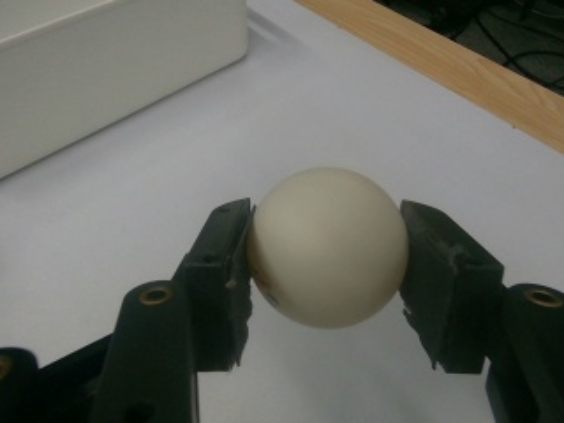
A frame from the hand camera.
Of point (522, 110) and point (87, 157), which sits deeper in the scene?
a: point (522, 110)
b: point (87, 157)
a
Of point (205, 118) and point (69, 335), which sits deeper in the scene?
a: point (69, 335)
b: point (205, 118)
b
distance camera point (374, 178)
a: 28.5cm
b: 58.7cm
c: 13.9cm
a
What's the distance from my viewpoint to point (362, 145)?
a: 93.0cm
b: 17.4cm
c: 53.2cm
d: 30.4cm
d
How far away does point (161, 217) sit from the point where this was shot?
a: 27.0cm
b: 16.9cm
a
